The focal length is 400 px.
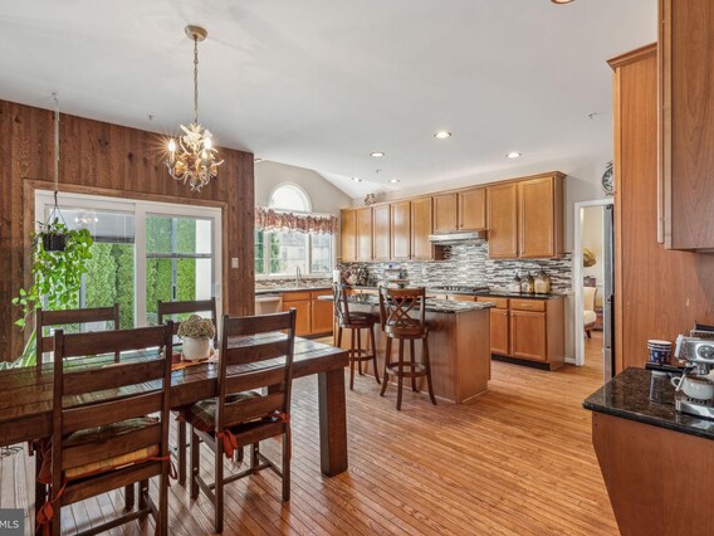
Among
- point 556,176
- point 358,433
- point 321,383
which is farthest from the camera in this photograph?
point 556,176

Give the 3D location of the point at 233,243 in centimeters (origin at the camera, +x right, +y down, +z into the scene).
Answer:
(-141, -28, 451)

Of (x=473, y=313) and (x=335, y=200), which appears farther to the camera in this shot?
(x=335, y=200)

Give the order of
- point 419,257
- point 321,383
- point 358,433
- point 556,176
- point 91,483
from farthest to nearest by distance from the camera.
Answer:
point 419,257
point 556,176
point 358,433
point 321,383
point 91,483

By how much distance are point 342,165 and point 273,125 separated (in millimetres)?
1739

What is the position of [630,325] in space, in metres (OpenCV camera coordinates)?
(1.25, 0.26, 1.90)

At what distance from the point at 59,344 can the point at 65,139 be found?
112 inches

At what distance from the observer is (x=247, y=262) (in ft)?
15.2

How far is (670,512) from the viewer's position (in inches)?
47.1

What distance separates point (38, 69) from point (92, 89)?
36 cm

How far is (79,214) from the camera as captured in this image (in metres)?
3.54

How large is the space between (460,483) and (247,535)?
1.21 metres

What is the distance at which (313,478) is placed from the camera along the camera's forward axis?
2372mm

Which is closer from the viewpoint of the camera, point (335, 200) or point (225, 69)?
point (225, 69)

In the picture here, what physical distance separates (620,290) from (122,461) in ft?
7.65

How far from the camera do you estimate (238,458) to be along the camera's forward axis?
2.58 m

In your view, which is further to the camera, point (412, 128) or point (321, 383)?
point (412, 128)

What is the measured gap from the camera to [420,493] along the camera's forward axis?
7.31ft

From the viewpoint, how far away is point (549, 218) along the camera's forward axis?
4.97 metres

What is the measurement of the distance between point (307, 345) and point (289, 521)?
3.21 feet

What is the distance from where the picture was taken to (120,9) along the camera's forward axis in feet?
6.55

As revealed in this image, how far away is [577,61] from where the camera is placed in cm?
266

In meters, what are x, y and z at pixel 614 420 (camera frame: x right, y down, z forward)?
(0.81, 0.48, 1.31)
